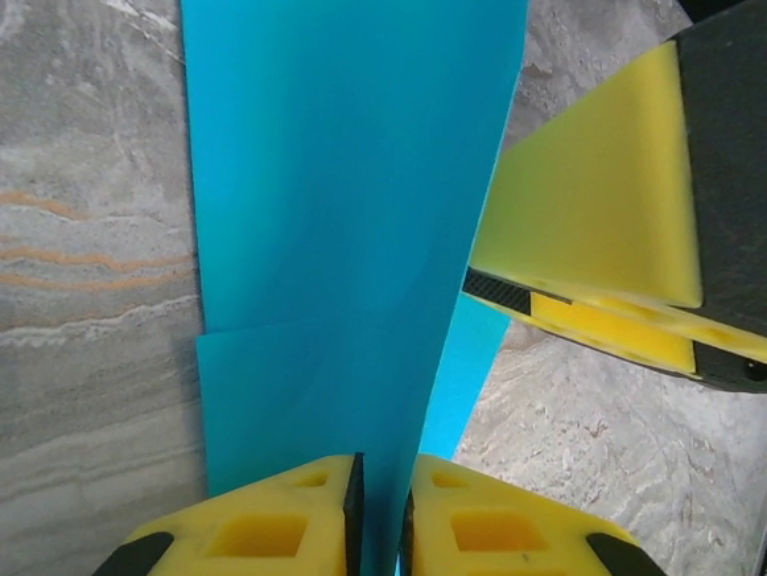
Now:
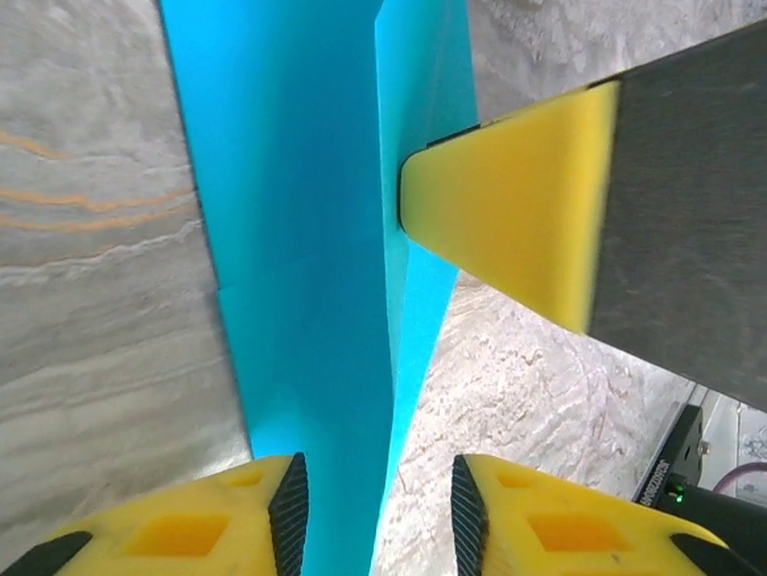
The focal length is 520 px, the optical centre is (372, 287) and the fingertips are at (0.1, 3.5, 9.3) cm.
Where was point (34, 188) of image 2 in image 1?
[56, 247]
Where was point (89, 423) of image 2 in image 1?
[105, 501]
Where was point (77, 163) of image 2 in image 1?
[99, 223]
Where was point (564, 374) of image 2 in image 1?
[636, 448]
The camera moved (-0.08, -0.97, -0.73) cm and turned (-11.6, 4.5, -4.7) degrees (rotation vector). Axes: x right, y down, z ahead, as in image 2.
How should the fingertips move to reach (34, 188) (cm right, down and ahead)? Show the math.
Match in image 1: (56, 247)
Lens distortion: small
Without the rotation = (56, 247) rotated by (11.6, -4.5, 4.7) degrees = (-9, 102)
Shift in y = 102 - 188 = -86 px
Pixels from centre = 102 - 287 = -185 px
Depth = (focal length * move down - pixels from centre * move ahead) / shift = (520 * (-0.97) - (-185) * (-0.73)) / (-86) = (-504.4 - 135.05) / (-86) = -639.45 / (-86) = 7.4 cm
Right of the camera = (x - centre x) * depth / focal length = (34 - 372) * 7.4 / 520 = -4.8 cm
Down from the camera = (y - centre y) * depth / focal length = (188 - 287) * 7.4 / 520 = -1.4 cm
Offset = (right, down, depth) - fingertips = (-4.8, -1.4, 7.4) - (0.1, 3.5, 9.3) = (-4.9, -4.9, -1.9) cm
Between the fingers? no
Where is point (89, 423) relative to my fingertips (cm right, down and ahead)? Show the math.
Match in image 1: (105, 501)
Lens distortion: small
Without the rotation = (105, 501) rotated by (11.6, -4.5, 4.7) degrees = (56, 369)
Shift in y = 369 - 423 = -54 px
Pixels from centre = 369 - 287 = 82 px
Depth = (focal length * move down - pixels from centre * move ahead) / shift = (520 * (-0.97) - 82 * (-0.73)) / (-54) = (-504.4 - (-59.86)) / (-54) = -444.54 / (-54) = 8.2 cm
Right of the camera = (x - centre x) * depth / focal length = (89 - 372) * 8.2 / 520 = -4.5 cm
Down from the camera = (y - centre y) * depth / focal length = (423 - 287) * 8.2 / 520 = 2.1 cm
Offset = (right, down, depth) - fingertips = (-4.5, 2.1, 8.2) - (0.1, 3.5, 9.3) = (-4.6, -1.4, -1.1) cm
Between the fingers? maybe
